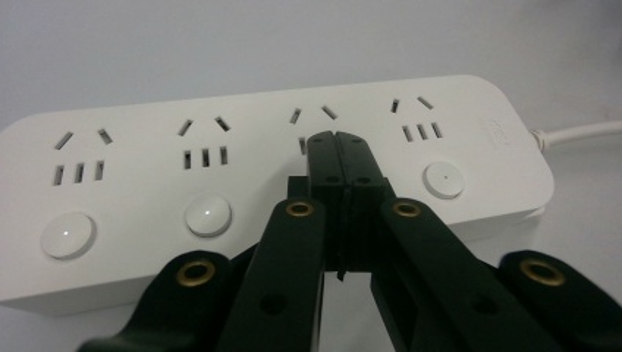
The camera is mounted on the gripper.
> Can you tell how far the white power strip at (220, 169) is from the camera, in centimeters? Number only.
11.4
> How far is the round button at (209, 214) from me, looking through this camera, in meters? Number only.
0.104
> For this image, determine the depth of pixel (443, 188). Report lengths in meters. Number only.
0.115
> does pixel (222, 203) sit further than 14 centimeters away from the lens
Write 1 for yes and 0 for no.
0
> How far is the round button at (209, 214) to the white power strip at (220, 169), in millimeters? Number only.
18
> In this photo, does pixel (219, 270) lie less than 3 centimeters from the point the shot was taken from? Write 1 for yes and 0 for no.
0
